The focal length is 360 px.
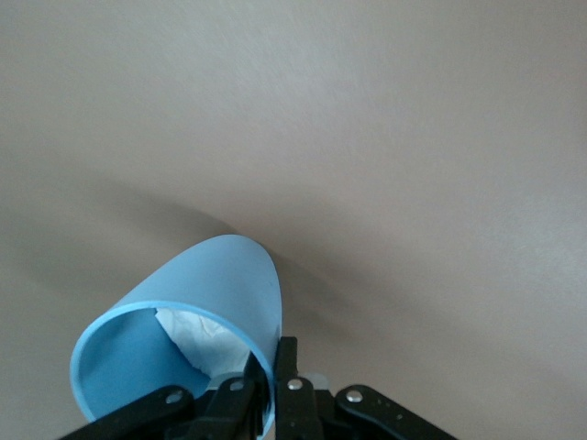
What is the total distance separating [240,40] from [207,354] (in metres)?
0.183

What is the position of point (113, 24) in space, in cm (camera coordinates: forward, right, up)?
(20.9, -10.9, 11.9)

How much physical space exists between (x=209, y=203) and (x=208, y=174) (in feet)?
0.064

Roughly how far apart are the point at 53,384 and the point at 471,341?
0.317 metres

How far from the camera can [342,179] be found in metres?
0.235

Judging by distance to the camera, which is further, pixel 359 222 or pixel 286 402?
pixel 359 222

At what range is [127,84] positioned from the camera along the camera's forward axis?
217 mm

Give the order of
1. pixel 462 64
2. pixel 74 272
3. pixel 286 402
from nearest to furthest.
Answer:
pixel 286 402
pixel 462 64
pixel 74 272

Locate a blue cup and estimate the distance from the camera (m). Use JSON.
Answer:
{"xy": [206, 280], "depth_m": 0.142}

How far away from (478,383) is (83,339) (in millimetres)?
281

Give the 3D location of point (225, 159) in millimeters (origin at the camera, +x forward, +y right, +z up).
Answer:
(230, -46, 42)

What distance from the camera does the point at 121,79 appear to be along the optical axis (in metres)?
0.216

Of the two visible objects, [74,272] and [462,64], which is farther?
[74,272]

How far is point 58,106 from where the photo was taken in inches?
8.59

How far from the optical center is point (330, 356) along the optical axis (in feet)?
0.874

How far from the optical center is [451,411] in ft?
0.930

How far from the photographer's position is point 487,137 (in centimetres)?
23.3

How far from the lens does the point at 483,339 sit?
0.884 ft
